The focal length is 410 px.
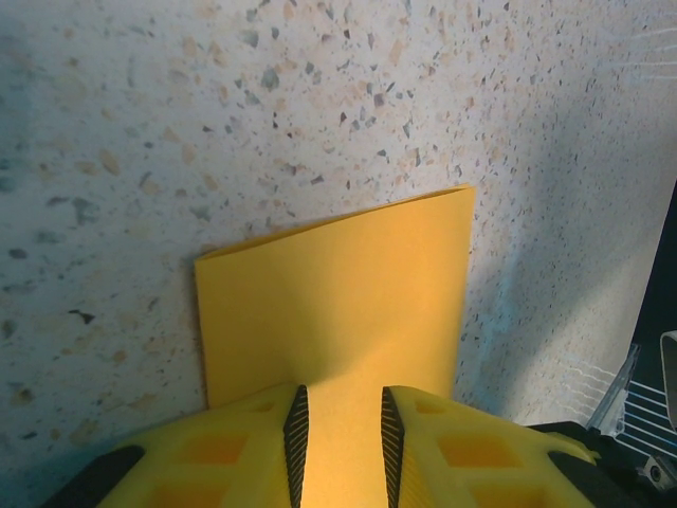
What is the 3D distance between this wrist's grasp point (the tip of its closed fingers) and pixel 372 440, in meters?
0.038

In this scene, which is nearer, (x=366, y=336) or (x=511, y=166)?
(x=366, y=336)

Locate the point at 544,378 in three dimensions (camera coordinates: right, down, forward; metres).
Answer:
(0.129, 0.078, 0.256)

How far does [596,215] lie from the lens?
0.820 ft

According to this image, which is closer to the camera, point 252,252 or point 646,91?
point 252,252

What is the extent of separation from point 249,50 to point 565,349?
29.0 cm

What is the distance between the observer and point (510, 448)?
0.212ft

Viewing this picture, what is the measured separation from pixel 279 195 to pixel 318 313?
2.9cm

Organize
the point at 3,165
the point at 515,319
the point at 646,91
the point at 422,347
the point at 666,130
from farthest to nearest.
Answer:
the point at 666,130 > the point at 646,91 > the point at 515,319 > the point at 422,347 > the point at 3,165

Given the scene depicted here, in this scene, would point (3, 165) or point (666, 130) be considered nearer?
point (3, 165)

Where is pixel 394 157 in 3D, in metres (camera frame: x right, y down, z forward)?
(0.013, -0.023, 0.100)

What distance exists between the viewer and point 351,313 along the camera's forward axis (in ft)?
0.331

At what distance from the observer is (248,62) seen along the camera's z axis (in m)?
0.067

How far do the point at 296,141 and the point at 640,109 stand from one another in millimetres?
290

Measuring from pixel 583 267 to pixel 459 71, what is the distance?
202 mm

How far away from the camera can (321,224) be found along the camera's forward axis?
88 millimetres

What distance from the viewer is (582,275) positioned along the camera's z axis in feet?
0.863

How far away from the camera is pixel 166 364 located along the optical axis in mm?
70

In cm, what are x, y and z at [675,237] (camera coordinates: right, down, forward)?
(44.0, -2.1, 53.2)

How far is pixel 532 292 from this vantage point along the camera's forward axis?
0.199m

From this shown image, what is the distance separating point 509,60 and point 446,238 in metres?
0.060

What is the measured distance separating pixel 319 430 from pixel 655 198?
0.442 meters

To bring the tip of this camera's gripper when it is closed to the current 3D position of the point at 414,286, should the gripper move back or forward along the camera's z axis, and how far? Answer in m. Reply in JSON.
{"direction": "forward", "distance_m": 0.025}

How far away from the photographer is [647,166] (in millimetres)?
333

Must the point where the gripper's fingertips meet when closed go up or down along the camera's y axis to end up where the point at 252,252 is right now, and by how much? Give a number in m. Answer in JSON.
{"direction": "up", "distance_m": 0.034}

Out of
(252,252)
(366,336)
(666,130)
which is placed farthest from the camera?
(666,130)

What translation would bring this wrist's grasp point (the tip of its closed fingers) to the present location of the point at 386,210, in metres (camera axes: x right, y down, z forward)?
(0.011, -0.045, 0.008)
